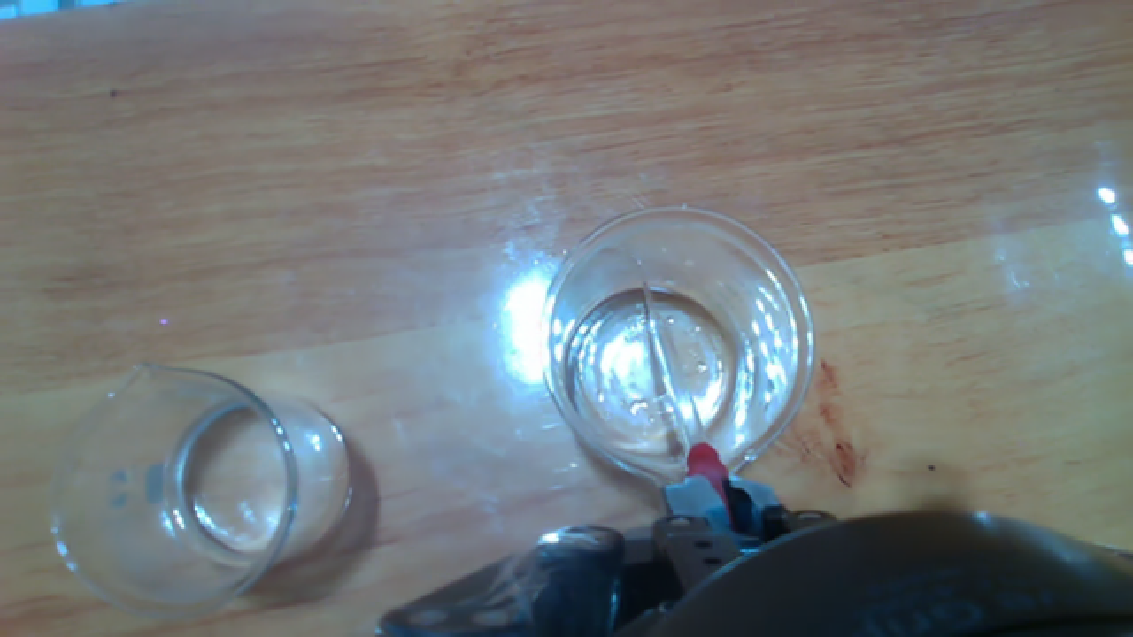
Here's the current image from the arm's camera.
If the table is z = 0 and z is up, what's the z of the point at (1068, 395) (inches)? 0 inches
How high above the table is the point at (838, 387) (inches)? 0 inches
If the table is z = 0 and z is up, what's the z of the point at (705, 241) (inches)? 1 inch
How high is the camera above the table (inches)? 13 inches
